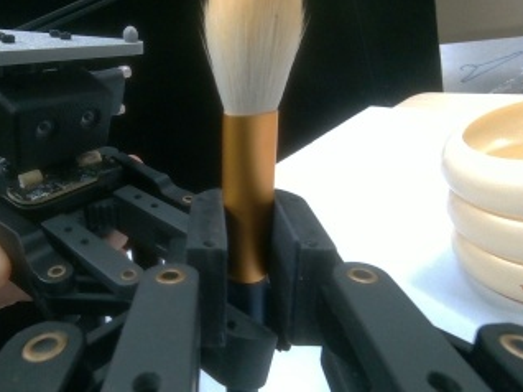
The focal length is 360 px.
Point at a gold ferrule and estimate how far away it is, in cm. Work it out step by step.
Location: (249, 132)
Edges: (249, 116), (249, 282)
Apparent span = 282 - 116 = 166 px
Real span: about 4.3 cm
Distance = focal length * real span / apparent span = 360 * 4.3 / 166 = 9.3 cm
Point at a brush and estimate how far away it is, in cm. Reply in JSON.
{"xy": [254, 25], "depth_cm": 7.7}
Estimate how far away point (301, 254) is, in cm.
7.4
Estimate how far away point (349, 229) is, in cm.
34.3
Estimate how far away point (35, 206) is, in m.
0.139
